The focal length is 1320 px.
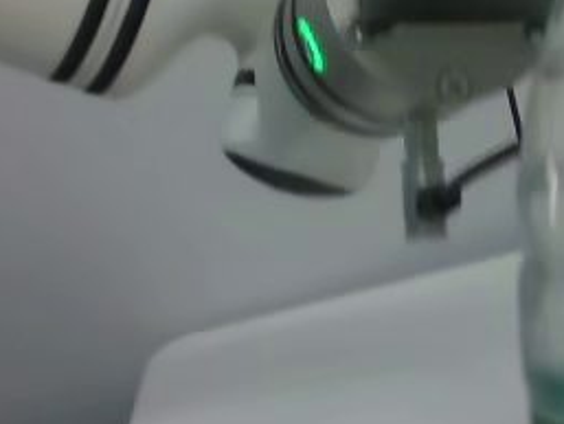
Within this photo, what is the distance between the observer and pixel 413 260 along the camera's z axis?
0.777m

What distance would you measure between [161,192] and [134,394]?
12.6 cm

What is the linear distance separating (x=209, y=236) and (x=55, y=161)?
0.094m

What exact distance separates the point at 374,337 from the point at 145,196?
0.511ft

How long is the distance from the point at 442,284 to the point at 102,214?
194mm

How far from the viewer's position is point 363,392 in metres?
0.644

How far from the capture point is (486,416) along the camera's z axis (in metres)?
0.588

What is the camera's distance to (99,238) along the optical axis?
0.765 metres

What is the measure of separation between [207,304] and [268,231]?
0.057 m

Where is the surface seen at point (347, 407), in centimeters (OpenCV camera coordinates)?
(3.1, 9.2, 63.3)

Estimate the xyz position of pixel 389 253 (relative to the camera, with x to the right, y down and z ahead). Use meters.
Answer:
(0.063, 0.025, 0.777)

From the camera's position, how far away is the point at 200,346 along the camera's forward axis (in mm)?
753

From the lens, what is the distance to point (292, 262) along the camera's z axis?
77.5cm

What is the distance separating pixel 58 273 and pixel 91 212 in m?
0.042

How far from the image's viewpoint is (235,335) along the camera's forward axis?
0.752 metres

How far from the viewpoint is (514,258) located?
0.742m

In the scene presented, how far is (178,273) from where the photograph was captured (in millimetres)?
775

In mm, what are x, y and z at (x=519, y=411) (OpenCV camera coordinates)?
(105, 89, 585)
